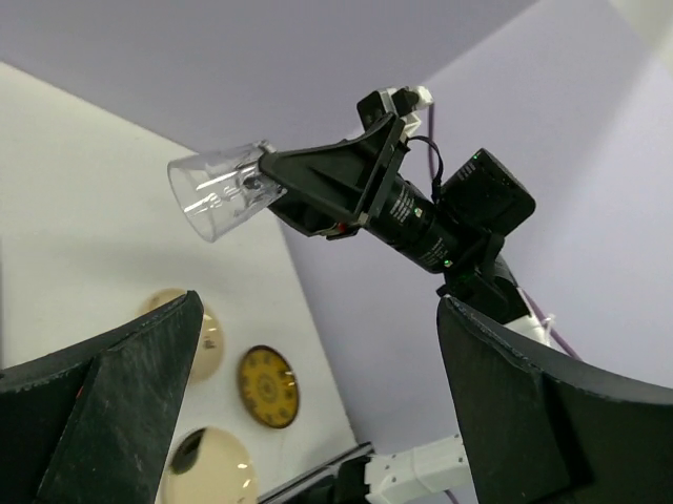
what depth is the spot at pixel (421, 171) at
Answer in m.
0.97
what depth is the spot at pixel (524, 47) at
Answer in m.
0.90
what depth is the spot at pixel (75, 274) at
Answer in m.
0.54
